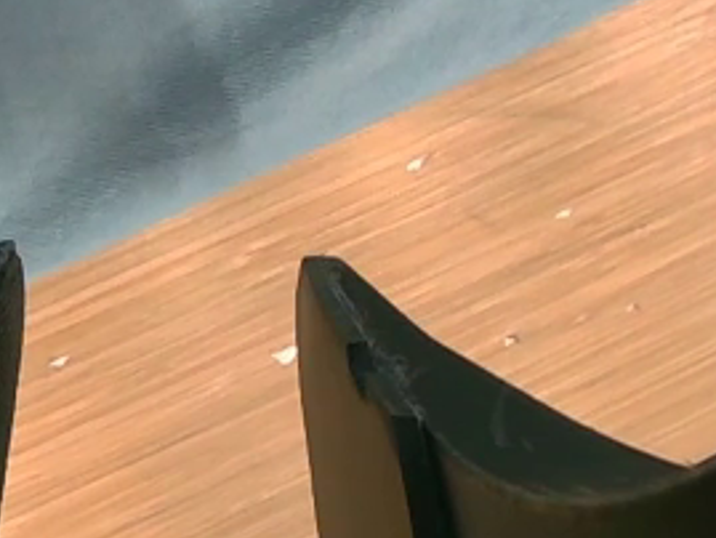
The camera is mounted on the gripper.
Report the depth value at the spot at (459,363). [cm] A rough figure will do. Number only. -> 11
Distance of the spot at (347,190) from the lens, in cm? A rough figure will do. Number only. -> 21
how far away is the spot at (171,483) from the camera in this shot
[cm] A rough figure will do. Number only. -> 28
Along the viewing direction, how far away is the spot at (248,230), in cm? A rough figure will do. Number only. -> 21
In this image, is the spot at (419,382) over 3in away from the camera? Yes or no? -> Yes
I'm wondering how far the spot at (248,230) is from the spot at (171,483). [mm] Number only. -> 99
